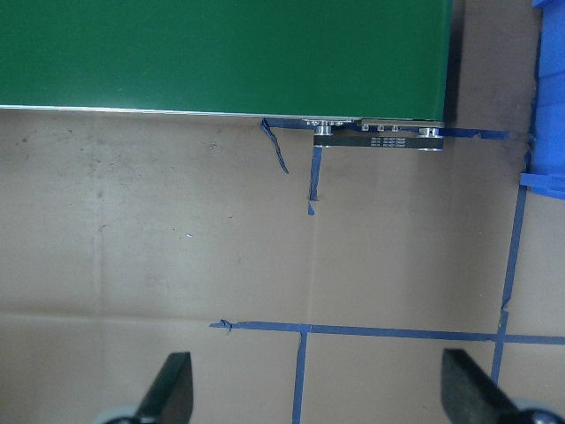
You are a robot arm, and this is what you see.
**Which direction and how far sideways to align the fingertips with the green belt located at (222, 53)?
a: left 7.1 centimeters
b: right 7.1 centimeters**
a

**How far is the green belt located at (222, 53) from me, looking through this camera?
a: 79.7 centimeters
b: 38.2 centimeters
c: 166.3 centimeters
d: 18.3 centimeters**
b

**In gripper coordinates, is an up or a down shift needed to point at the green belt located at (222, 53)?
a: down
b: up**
b

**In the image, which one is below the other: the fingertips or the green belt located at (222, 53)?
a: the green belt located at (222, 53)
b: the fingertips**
b

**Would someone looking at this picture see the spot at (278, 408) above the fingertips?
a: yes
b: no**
b

